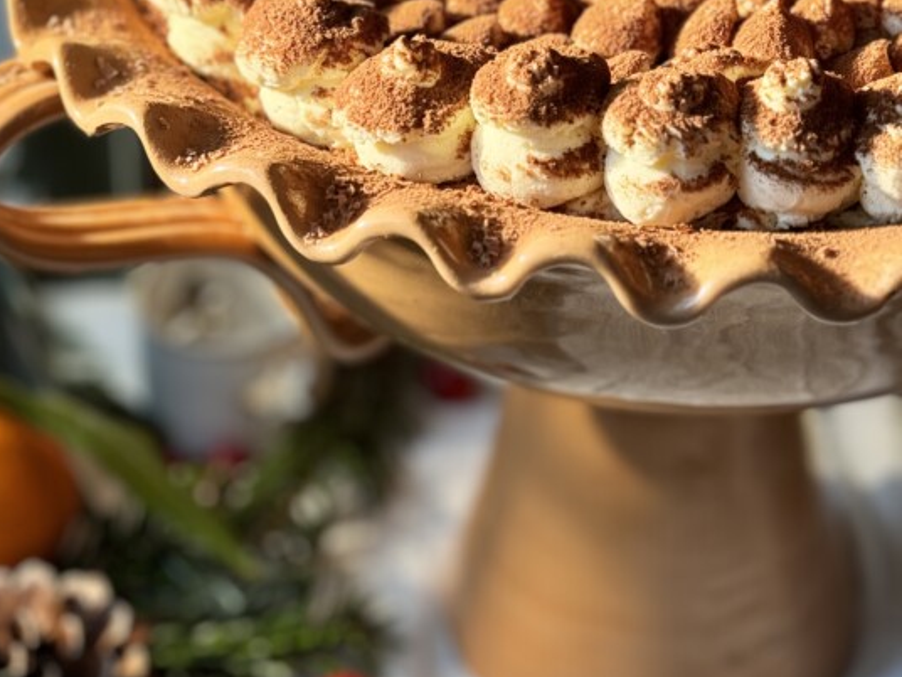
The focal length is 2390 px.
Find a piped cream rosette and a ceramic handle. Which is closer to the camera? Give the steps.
Piped cream rosette: pixel (541, 122), depth ≈ 46.8 cm
Ceramic handle: pixel (96, 221), depth ≈ 53.9 cm
Comparison: 46.8 < 53.9
Closer to the camera: piped cream rosette
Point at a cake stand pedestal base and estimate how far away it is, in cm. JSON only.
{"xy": [653, 576], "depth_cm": 58.0}
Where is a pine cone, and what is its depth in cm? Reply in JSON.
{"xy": [27, 666], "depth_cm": 60.0}
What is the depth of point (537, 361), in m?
0.49
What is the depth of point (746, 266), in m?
0.44
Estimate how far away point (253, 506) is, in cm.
66.0
